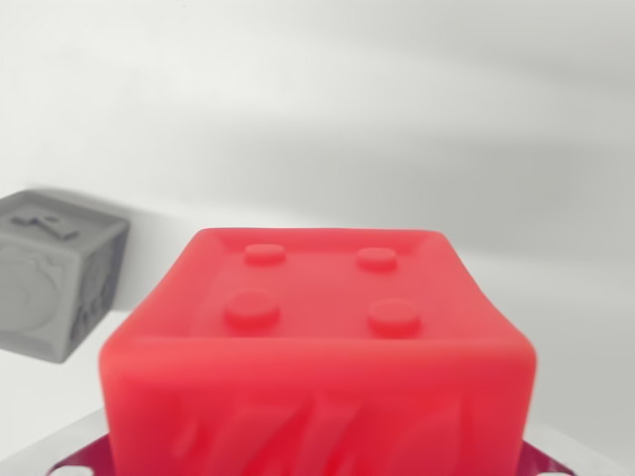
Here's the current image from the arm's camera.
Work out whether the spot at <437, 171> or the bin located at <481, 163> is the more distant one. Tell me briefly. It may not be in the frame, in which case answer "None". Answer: None
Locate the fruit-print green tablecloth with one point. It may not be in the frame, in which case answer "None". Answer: None
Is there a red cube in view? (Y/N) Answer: Y
